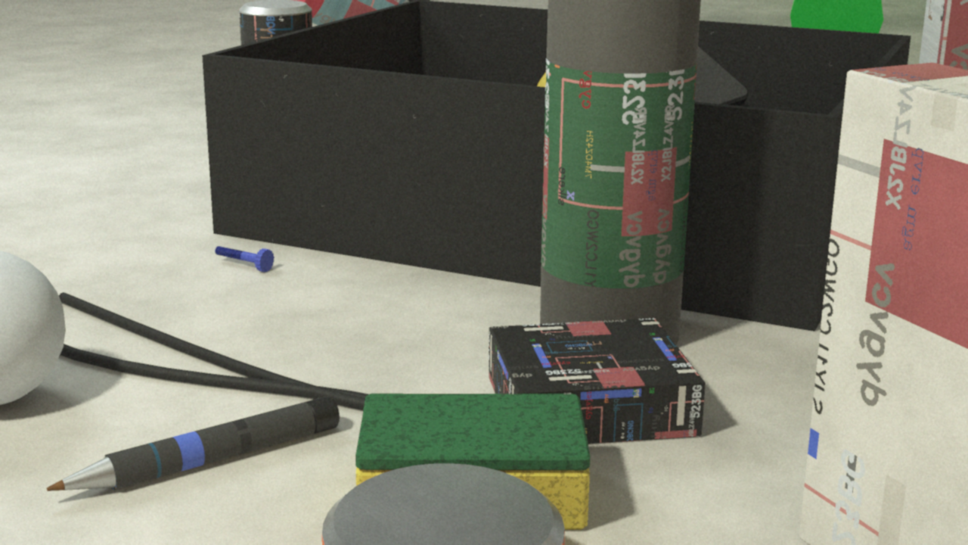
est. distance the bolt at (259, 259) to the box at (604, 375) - 0.284 meters
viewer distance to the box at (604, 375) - 0.584 meters
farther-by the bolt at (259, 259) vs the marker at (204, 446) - 0.236 meters
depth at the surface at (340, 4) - 1.150 meters
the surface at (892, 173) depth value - 0.433 meters
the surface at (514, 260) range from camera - 0.776 meters
